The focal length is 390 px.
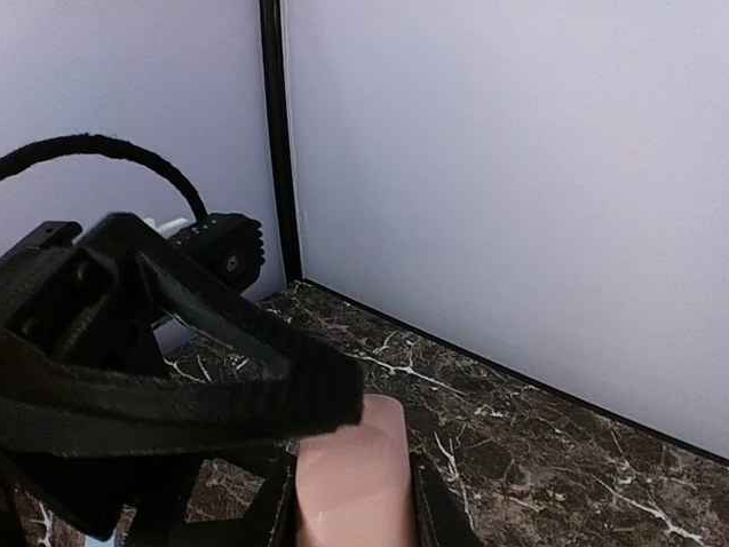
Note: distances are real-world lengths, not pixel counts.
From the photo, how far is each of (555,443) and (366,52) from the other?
0.656 meters

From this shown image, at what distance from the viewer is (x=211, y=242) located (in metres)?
0.155

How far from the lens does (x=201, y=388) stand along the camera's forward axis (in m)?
0.066

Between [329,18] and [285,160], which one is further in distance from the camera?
[285,160]

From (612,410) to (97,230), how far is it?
0.678 metres

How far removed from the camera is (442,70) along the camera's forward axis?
50.4 cm

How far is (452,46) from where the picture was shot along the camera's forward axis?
1.561 feet

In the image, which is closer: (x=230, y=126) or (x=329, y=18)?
(x=329, y=18)

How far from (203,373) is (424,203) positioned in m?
0.463

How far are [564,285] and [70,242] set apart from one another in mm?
564

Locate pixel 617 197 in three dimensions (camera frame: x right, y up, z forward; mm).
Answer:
(320, 96, 420)

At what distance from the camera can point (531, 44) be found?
1.341 ft

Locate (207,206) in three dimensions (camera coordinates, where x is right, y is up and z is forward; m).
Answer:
(-0.300, 0.129, 0.704)

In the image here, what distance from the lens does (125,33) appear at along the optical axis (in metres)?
0.459

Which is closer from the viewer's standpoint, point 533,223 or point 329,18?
point 533,223

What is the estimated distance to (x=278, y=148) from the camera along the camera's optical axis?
0.768 m

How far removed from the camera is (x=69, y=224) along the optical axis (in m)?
0.096

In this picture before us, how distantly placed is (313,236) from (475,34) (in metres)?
0.528

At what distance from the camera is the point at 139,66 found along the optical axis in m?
0.500

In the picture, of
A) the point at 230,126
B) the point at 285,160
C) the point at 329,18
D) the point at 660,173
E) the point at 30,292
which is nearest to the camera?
the point at 30,292

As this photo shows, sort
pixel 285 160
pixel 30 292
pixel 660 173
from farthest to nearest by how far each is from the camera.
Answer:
1. pixel 285 160
2. pixel 660 173
3. pixel 30 292

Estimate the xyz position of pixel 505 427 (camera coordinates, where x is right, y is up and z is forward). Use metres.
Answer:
(0.201, -0.218, 0.505)

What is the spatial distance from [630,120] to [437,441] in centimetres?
48.0
